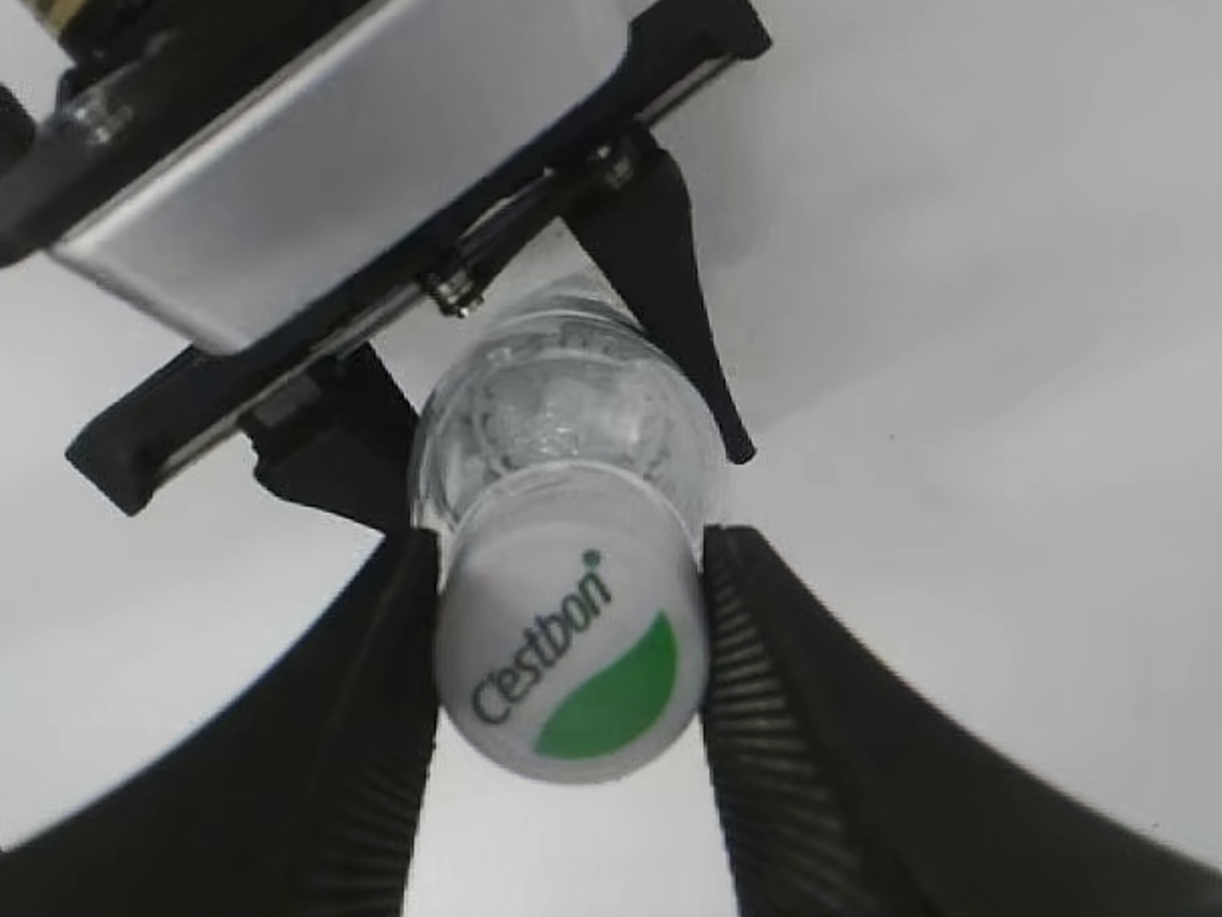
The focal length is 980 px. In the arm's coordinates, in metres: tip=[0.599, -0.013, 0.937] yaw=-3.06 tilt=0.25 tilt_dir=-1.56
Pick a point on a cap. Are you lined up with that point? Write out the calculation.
Cap: at (575, 644)
Going straight down, the gripper lands at: (574, 604)
Gap right in the picture: about 0.000 m
Gap up in the picture: about 0.002 m
Picture right, in the arm's axes = (cos(yaw), sin(yaw)) = (cos(-3.06), sin(-3.06)) = (-0.997, -0.082)
Picture up, in the arm's axes = (-sin(yaw), cos(yaw)) = (0.082, -0.997)
Move = gap right * picture right + gap up * picture up = 0.000 * (-0.997, -0.082) + 0.002 * (0.082, -0.997) = (0.000, -0.002) m
New position = tip + move = (0.599, -0.013) + (0.000, -0.002) = (0.599, -0.015) m
Distance to move = sqrt(0.000^2 + (-0.002)^2) = 0.002 m
Lined up (within 0.02 m)? 0.002 < 0.02, so yes
